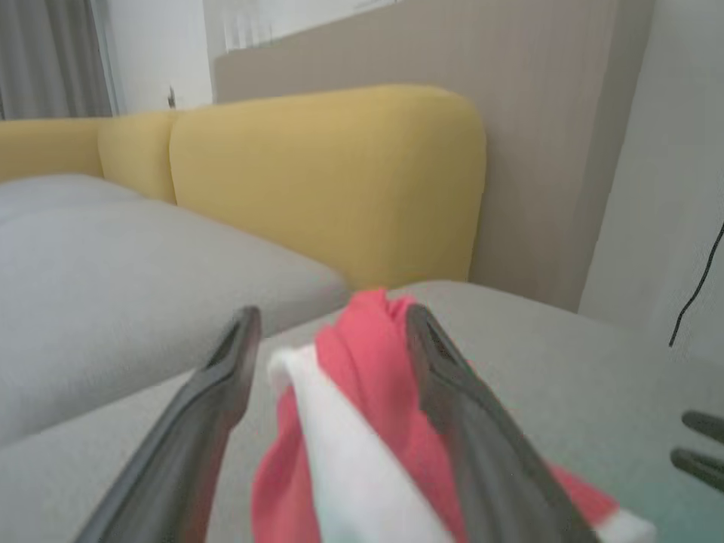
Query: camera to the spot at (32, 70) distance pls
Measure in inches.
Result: ~96.8 in
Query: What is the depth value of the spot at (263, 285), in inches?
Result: ~24.4 in
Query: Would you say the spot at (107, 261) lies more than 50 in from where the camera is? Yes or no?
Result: no
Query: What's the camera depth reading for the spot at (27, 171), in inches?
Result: ~76.1 in
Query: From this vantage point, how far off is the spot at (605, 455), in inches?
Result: ~11.2 in
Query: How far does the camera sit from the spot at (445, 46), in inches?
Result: ~33.8 in
